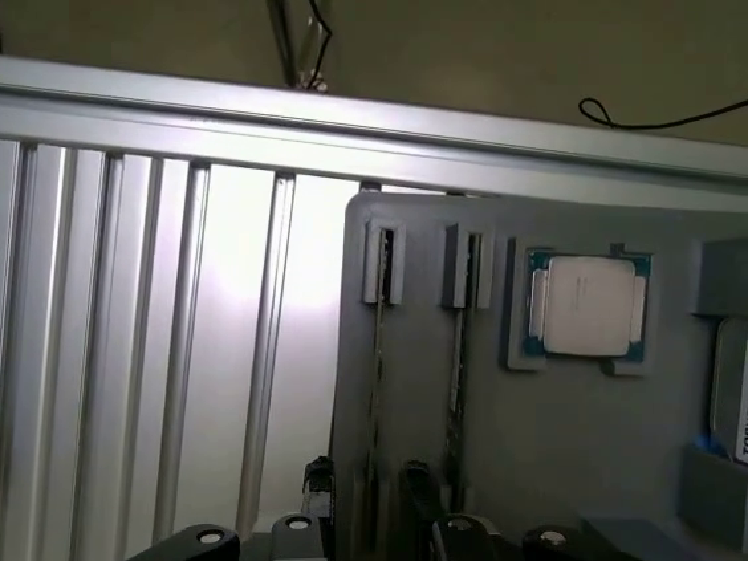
More than 0.03 metres wide: is that true of the square processor?
Yep
